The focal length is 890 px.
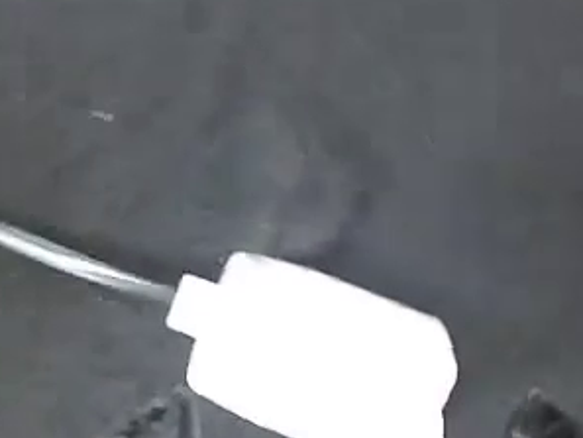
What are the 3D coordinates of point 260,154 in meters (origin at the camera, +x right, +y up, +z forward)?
(-0.006, 0.013, 0.181)

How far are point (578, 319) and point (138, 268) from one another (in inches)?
3.72

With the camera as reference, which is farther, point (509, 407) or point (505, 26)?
point (509, 407)

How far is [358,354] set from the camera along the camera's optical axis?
0.588 ft

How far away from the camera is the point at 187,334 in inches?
7.56

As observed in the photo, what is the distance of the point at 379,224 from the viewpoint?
0.186 m

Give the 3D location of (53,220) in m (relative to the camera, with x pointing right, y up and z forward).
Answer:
(-0.049, 0.000, 0.185)

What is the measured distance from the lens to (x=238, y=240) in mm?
186

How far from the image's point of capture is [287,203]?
18.4 cm

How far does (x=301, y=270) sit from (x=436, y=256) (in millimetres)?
28

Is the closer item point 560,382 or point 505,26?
point 505,26

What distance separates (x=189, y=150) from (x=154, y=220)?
0.66 inches

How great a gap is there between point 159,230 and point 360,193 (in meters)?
0.042

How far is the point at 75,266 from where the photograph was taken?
187 mm

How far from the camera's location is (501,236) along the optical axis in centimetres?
18.6

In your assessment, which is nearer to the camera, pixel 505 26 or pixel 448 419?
pixel 505 26

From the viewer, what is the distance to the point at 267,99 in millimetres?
178

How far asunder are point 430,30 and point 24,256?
0.309 ft

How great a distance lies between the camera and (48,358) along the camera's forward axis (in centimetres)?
19.4

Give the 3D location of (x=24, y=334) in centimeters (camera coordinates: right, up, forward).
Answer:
(-5.8, -2.5, 19.2)
